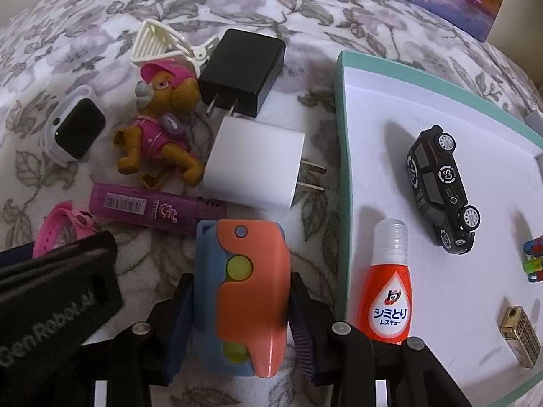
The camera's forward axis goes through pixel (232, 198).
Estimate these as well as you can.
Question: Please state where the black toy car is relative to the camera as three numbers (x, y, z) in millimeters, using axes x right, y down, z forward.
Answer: 105, -7, 102

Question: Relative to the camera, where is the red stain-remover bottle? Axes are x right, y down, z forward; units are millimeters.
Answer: 66, 44, 96

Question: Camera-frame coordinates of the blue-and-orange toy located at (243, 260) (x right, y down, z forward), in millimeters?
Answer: 2, 19, 101

